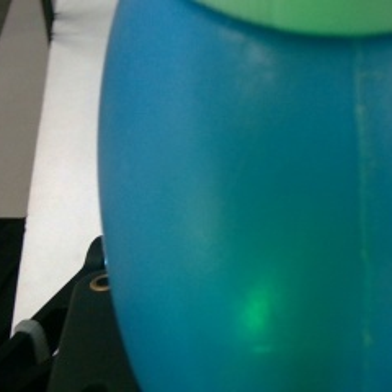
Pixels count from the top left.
Estimate the distance from the camera to the spot at 39,87. Report lengths in cm.
116.8 centimeters
So is the spot at 18,164 further from the camera than 40 centimeters, would you say?
yes
What's the range from the camera to the spot at 39,211 (cm)?
27.6 centimeters
